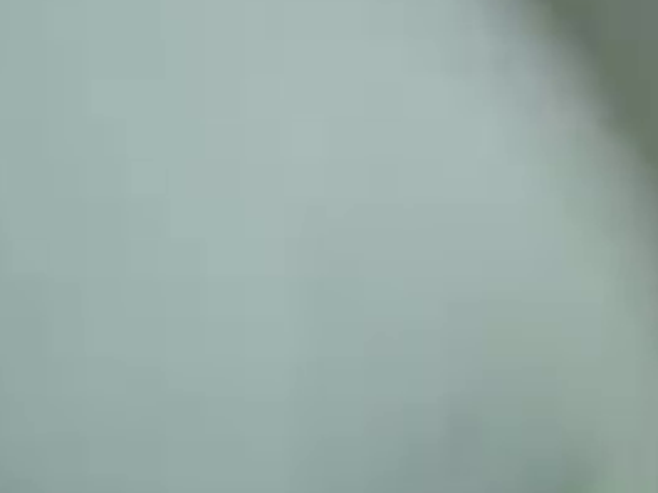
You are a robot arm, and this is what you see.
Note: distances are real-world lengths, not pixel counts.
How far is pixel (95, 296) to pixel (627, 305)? 1.421 m.
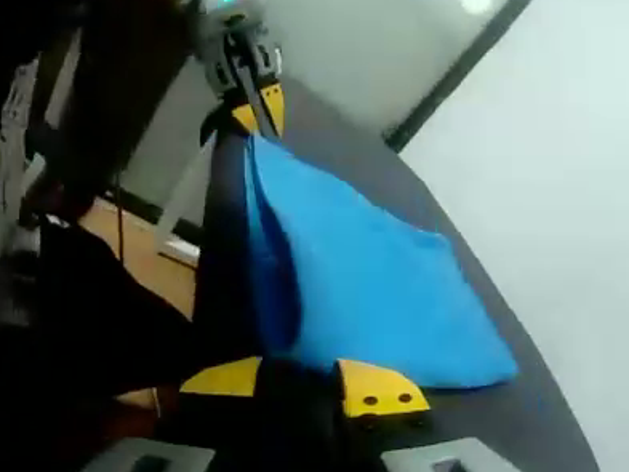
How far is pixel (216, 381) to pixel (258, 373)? 0.013 m.
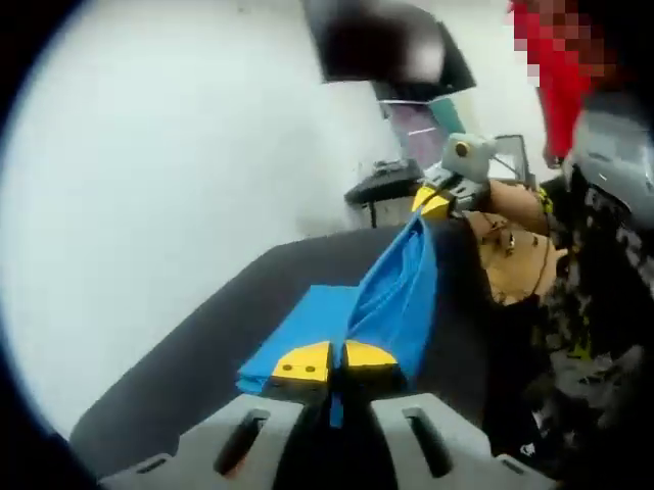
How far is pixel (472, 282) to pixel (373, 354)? 0.263 m.
